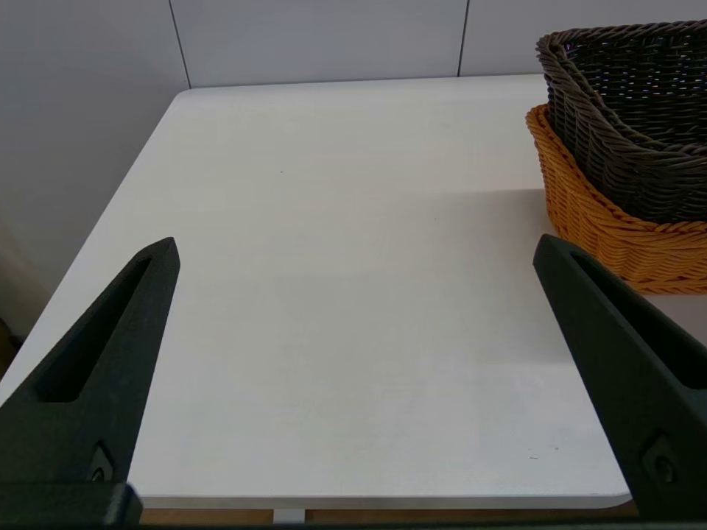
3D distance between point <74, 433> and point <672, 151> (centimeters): 33.8
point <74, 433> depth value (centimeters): 6.4
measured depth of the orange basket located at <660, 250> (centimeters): 32.5
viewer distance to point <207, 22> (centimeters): 63.1
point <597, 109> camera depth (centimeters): 33.1
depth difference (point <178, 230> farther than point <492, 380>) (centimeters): 11.6
